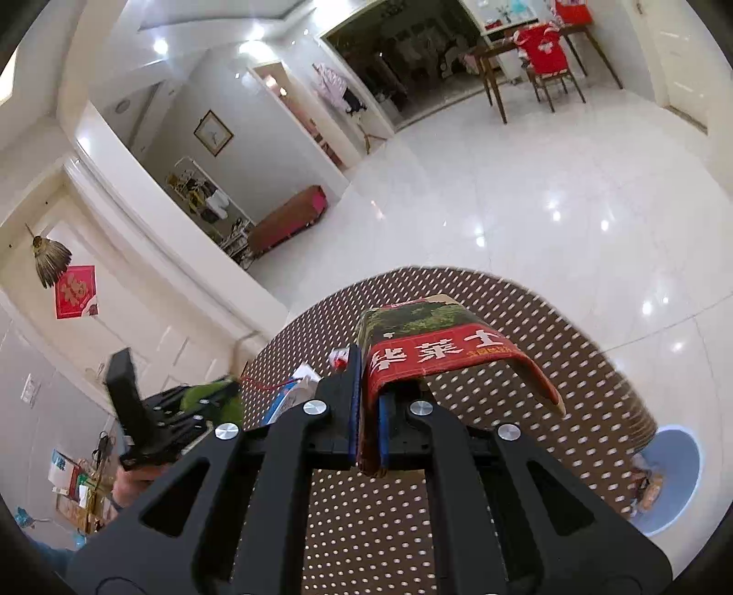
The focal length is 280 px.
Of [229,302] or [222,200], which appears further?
[222,200]

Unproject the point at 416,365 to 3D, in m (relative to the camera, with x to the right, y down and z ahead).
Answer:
(0.017, 0.028, 0.094)

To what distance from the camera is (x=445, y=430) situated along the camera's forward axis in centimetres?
7.3

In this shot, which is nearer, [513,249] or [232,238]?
[513,249]

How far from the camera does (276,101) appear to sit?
106.50 inches

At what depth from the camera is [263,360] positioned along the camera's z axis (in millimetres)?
459

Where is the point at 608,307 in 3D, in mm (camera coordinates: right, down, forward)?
(868, 84, 748)

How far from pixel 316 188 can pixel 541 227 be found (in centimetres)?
252.2

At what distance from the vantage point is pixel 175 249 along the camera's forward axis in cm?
147.1

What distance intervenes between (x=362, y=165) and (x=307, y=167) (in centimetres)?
97.4

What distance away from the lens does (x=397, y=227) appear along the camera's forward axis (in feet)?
6.581

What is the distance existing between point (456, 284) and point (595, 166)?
5.405ft

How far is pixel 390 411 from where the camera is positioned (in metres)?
0.084

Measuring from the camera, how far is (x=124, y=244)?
1283 mm

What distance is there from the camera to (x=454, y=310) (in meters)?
0.129

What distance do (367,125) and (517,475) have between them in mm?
4630

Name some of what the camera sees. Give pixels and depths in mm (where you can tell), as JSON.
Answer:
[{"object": "table", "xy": [367, 527], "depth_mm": 182}, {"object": "light blue bin", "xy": [678, 481]}]
